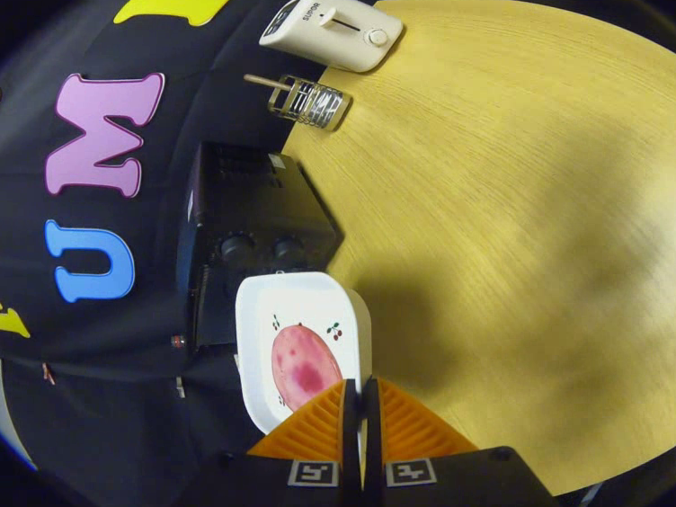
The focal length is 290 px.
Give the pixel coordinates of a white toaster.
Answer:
(333, 28)

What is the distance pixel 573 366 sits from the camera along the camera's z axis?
14.1cm

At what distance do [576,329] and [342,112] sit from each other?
43.0 centimetres

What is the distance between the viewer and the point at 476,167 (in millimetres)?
226

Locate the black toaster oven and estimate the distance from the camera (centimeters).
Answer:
(254, 217), 31.7 centimeters

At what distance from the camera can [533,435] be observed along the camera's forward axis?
14.7 centimetres

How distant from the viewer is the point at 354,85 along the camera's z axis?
38.8cm

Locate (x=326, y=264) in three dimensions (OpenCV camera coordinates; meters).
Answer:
(-0.015, 0.017, 0.391)

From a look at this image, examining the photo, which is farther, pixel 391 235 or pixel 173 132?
pixel 173 132

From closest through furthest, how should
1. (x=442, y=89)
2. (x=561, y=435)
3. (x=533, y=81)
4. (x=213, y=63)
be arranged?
1. (x=561, y=435)
2. (x=533, y=81)
3. (x=442, y=89)
4. (x=213, y=63)

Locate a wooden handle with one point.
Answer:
(264,82)

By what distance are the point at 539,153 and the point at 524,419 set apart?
0.254 meters

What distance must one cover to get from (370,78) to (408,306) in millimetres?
373

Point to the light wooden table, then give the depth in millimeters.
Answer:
[547,244], 174 millimeters

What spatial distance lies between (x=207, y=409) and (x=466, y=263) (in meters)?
1.132

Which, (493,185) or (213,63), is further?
(213,63)

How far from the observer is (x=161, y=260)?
0.768 meters

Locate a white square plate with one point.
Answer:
[308, 302]

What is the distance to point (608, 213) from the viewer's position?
133 millimetres

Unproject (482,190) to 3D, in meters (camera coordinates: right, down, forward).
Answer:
(0.123, -0.064, 0.222)

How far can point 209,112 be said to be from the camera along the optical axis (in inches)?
22.39

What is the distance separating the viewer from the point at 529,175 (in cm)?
18.6
